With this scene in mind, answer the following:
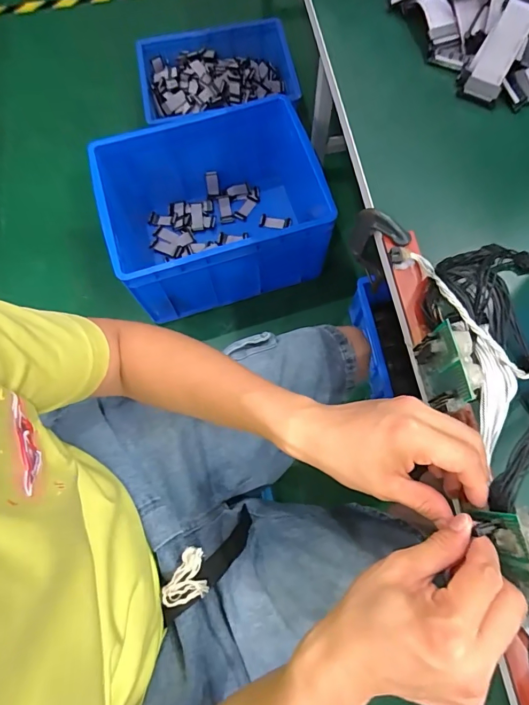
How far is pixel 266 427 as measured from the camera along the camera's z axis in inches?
13.32

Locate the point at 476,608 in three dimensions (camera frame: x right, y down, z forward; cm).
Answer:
(12.1, 14.6, 23.5)

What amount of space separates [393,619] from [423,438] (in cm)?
11.0

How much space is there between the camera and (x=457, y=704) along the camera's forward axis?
23.7cm

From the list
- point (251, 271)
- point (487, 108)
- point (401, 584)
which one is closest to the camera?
point (401, 584)

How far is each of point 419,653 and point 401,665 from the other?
0.054 ft

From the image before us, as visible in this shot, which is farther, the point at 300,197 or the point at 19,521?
the point at 300,197

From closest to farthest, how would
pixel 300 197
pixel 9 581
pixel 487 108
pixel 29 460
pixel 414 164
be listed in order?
pixel 9 581, pixel 29 460, pixel 487 108, pixel 414 164, pixel 300 197

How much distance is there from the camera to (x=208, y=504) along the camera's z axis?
0.50 m

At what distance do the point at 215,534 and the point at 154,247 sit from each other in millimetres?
1044

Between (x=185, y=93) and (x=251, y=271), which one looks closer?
(x=251, y=271)

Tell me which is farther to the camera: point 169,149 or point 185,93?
point 185,93

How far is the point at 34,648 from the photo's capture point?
23.0 centimetres

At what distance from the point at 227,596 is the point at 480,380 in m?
0.34

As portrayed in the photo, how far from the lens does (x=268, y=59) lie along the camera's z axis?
143.3 centimetres

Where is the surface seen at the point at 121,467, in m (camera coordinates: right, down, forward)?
(-0.154, 0.123, 0.442)

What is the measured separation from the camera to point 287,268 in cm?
114.7

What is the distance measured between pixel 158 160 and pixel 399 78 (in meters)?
0.85

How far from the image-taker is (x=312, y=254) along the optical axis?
1.13 metres

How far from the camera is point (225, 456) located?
1.724 feet

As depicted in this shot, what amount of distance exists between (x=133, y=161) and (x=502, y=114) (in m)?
0.99

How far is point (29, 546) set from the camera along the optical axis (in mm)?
246

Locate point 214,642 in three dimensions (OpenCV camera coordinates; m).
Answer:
(-0.051, 0.295, 0.419)
